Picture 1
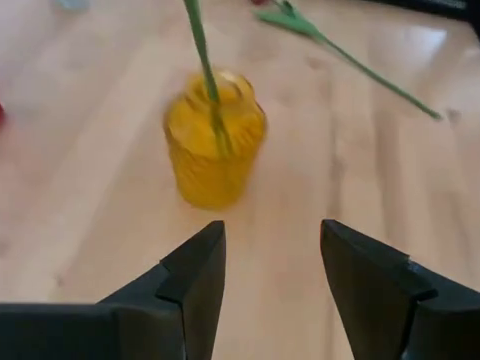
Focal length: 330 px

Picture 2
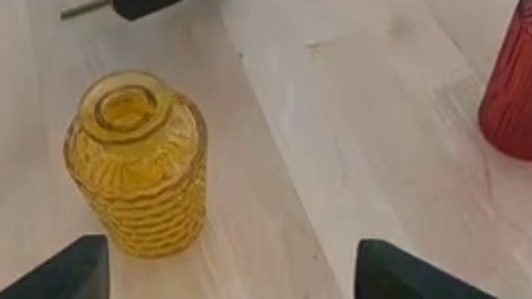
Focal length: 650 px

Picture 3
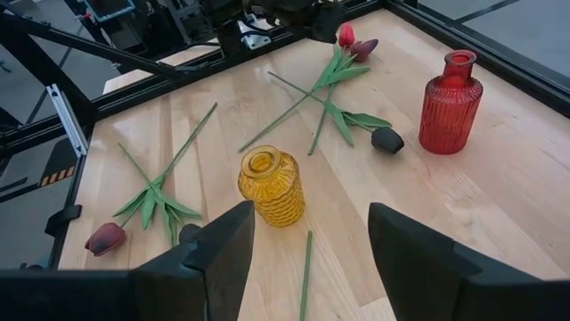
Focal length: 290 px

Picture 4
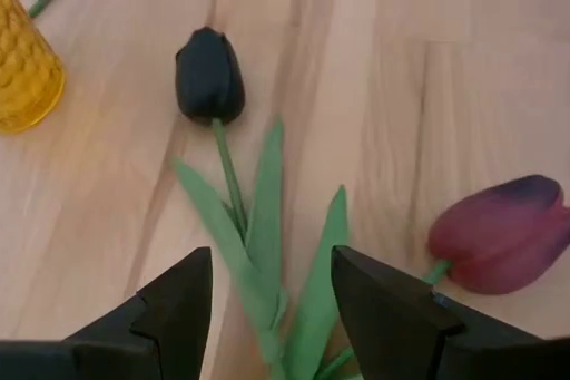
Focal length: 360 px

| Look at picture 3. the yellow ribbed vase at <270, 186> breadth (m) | 0.068 |
